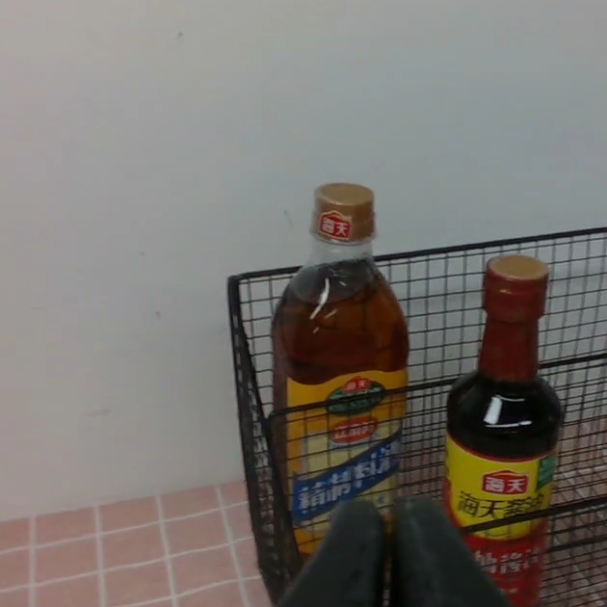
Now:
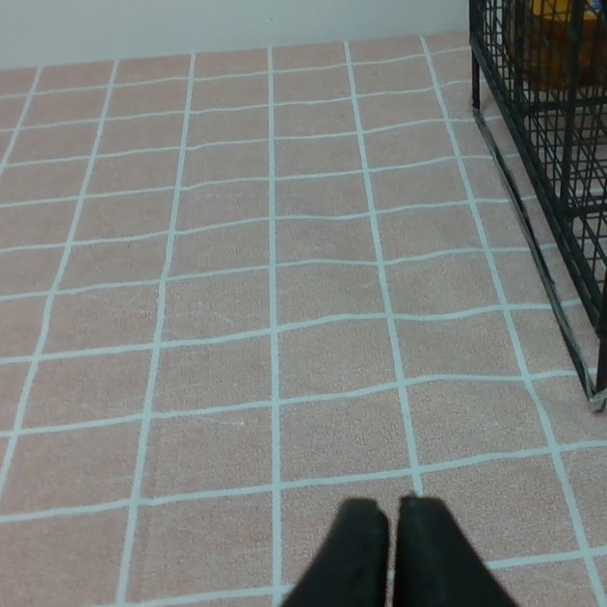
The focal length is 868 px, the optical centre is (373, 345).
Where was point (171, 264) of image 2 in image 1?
out of view
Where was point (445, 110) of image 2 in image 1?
[238, 569]
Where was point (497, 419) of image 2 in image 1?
out of view
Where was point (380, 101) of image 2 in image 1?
[188, 561]
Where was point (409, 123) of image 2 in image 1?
[211, 584]
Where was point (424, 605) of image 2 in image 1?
on the gripper
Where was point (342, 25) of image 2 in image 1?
[155, 483]
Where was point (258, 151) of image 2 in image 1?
out of view
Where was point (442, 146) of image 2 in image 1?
out of view
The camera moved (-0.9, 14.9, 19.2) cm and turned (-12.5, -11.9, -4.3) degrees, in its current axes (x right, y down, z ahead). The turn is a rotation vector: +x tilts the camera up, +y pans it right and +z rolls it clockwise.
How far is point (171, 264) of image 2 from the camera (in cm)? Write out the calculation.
In image 1: out of view, so can't triangulate
Estimated depth: about 39.5 cm
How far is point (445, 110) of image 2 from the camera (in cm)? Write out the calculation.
In image 1: (238, 569)
Lens distortion: small
Without the rotation = (238, 569) rotated by (12.5, 11.9, 4.3) degrees = (413, 369)
Disparity in y = 369 - 110 = 259 px
Pixels from centre = 369 - 345 = 24 px
Depth = (focal length * move down - pixels from centre * move ahead) / disparity = (868 * 14.9 - 24 * 19.2) / 259 = (12933.2 - 460.8) / 259 = 12472.4 / 259 = 48.2 cm
